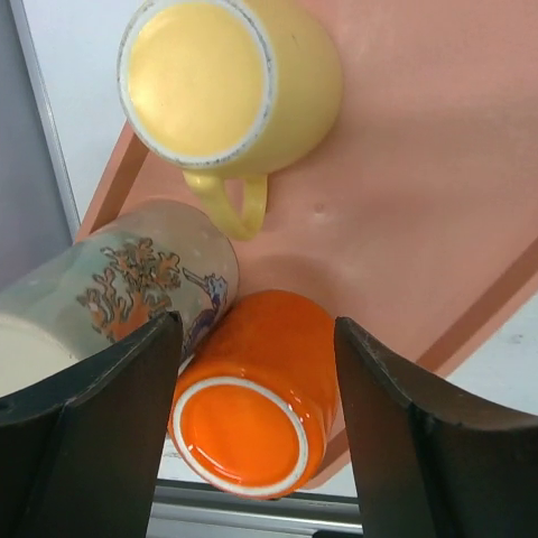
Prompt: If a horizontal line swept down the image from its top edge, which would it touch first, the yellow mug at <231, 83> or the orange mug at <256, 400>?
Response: the yellow mug

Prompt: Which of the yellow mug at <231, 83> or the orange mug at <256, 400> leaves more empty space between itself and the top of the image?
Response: the orange mug

